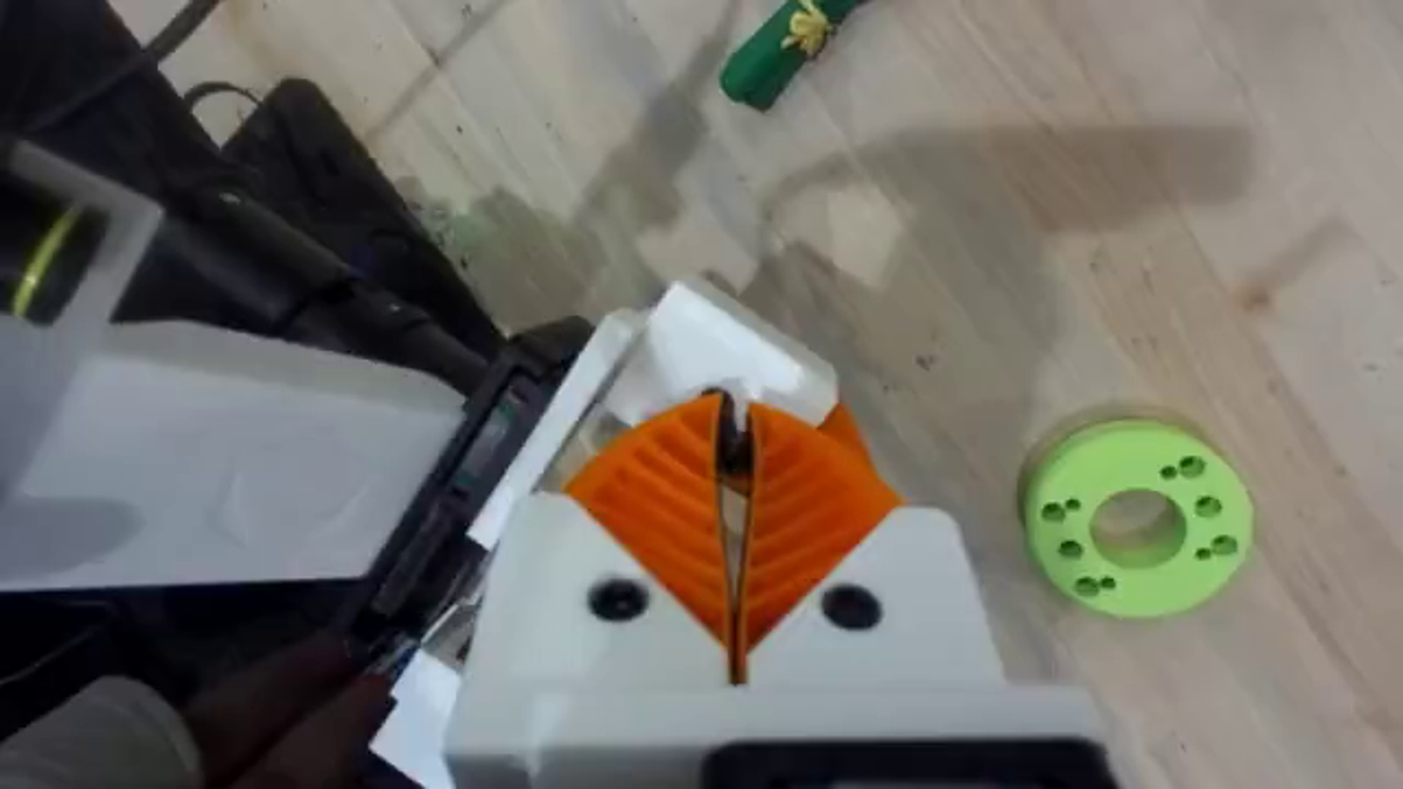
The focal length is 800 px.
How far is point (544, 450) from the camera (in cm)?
20.7
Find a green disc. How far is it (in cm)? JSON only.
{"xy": [1143, 573], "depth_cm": 35.2}
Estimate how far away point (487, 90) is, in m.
0.39
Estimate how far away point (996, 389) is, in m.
0.36
